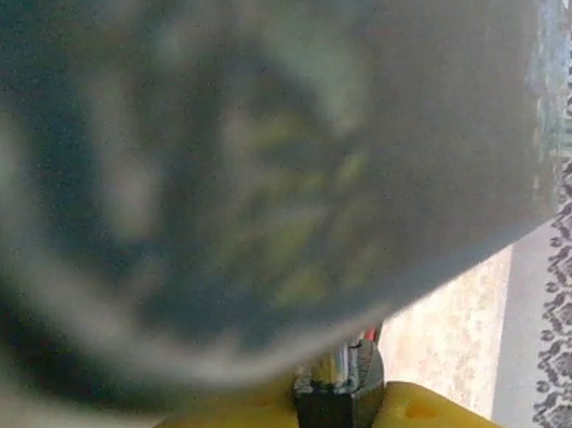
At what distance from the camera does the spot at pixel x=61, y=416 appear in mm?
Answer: 108 mm.
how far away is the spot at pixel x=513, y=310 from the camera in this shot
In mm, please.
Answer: 698 mm.
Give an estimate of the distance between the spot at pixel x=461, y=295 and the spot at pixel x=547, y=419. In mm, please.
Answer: 327 mm.
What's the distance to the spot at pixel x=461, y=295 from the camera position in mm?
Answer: 411 mm.
